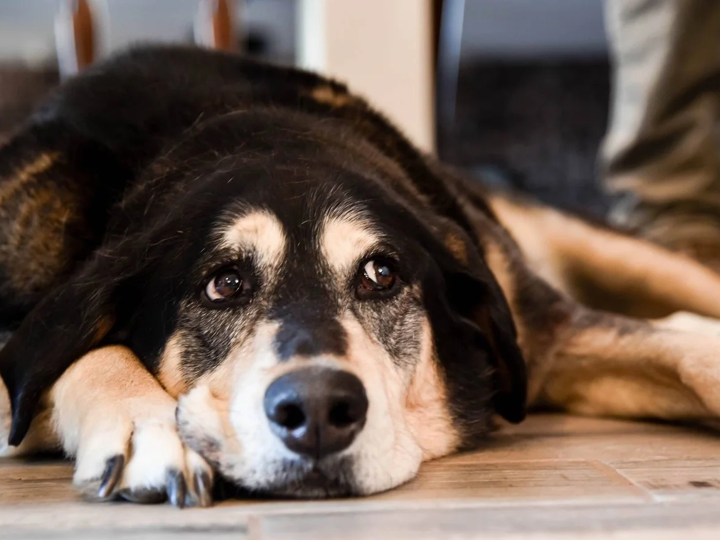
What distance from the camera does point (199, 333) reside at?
1.47 m

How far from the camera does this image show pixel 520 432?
1.86m

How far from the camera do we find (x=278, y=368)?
1223 mm

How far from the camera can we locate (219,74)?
2.08 meters

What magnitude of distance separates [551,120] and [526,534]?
10.5 m

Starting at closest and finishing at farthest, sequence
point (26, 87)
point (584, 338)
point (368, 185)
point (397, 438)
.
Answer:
1. point (397, 438)
2. point (368, 185)
3. point (584, 338)
4. point (26, 87)

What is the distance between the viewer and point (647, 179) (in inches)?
142

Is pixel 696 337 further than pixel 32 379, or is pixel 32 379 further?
pixel 696 337

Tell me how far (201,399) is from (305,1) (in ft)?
9.95

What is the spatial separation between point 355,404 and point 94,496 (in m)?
0.40

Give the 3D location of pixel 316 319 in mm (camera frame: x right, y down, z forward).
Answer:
(-69, 80, 1328)

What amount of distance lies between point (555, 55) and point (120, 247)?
1040cm

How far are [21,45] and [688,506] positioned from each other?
1035cm

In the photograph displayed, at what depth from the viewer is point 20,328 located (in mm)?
1474

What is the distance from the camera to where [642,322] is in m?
2.03

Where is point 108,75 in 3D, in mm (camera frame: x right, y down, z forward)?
(-605, -469, 1992)

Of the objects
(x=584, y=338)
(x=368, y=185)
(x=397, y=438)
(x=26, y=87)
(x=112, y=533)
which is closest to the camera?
(x=112, y=533)

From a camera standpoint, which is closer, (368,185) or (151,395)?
(151,395)

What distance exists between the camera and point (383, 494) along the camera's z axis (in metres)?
1.26

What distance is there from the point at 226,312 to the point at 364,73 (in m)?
2.22

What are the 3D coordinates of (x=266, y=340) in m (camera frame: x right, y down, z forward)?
(-0.15, 0.11, 1.31)

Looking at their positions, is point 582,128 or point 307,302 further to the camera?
point 582,128

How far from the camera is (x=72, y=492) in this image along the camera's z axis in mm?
1266
